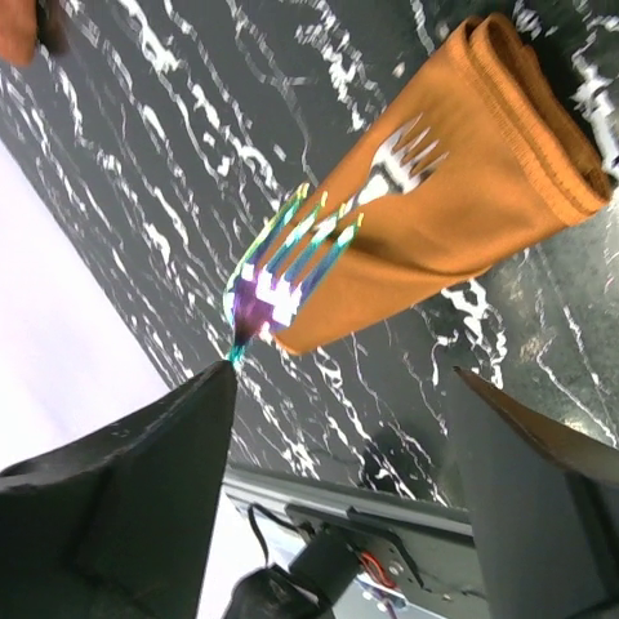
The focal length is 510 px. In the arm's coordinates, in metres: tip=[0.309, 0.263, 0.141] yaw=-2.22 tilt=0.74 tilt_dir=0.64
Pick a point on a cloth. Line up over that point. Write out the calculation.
Cloth: pixel (520, 177)
Going straight down, the gripper lands at: (510, 236)
Gap right in the picture ≈ -0.001 m
Gap up in the picture ≈ 0.027 m
Picture right, in the arm's axes = (cos(yaw), sin(yaw)) = (cos(-2.22), sin(-2.22)) = (-0.605, -0.797)
Picture up, in the arm's axes = (-sin(yaw), cos(yaw)) = (0.797, -0.605)
Move = gap right · picture right + gap up · picture up = -0.001 · (-0.605, -0.797) + 0.027 · (0.797, -0.605) = (0.022, -0.016) m
Target = tip + move = (0.309, 0.263) + (0.022, -0.016) = (0.331, 0.247) m
Distance to move = √(0.022² + (-0.016)²) = 0.027 m
Lined up already (within 0.02 m)? 0.027 ≥ 0.02, so no
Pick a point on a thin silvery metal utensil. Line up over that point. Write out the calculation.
Thin silvery metal utensil: pixel (265, 295)
Going straight down, the gripper lands at: (510, 236)
Gap right in the picture ≈ -0.024 m
Gap up in the picture ≈ 0.022 m, ignoring height (the point only appears below the landing spot because of the viewpoint)
Picture right, in the arm's axes = (cos(yaw), sin(yaw)) = (cos(-2.22), sin(-2.22)) = (-0.605, -0.797)
Picture up, in the arm's axes = (-sin(yaw), cos(yaw)) = (0.797, -0.605)
Move = gap right · picture right + gap up · picture up = -0.024 · (-0.605, -0.797) + 0.022 · (0.797, -0.605) = (0.032, 0.006) m
Target = tip + move = (0.309, 0.263) + (0.032, 0.006) = (0.341, 0.269) m
Distance to move = √(0.032² + 0.006²) = 0.033 m
Lined up already (within 0.02 m)? 0.033 ≥ 0.02, so no
